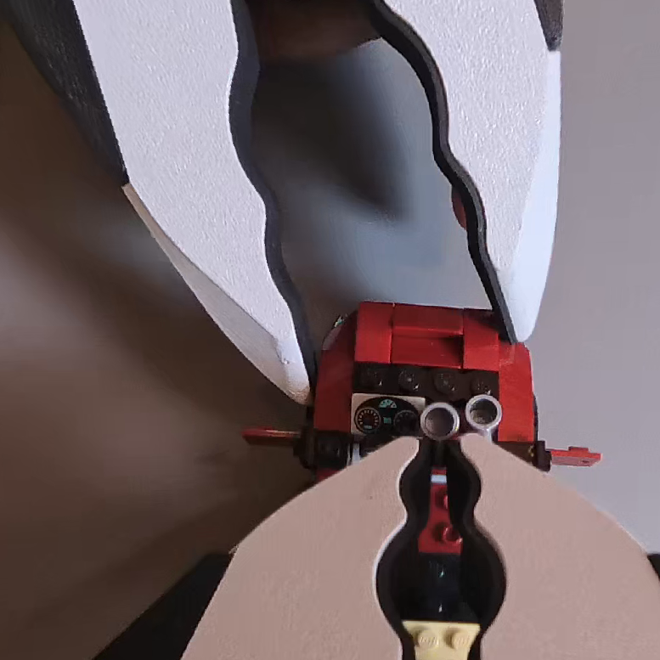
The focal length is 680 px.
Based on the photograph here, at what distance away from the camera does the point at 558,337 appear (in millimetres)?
192

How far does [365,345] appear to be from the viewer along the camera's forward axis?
0.516 ft

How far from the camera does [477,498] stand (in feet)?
0.336

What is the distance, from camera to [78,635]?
17.5 centimetres

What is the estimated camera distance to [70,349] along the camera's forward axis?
0.206 meters

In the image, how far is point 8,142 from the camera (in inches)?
9.12

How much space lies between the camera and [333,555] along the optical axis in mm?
92

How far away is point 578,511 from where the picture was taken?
9.5 cm

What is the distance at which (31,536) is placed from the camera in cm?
18.6
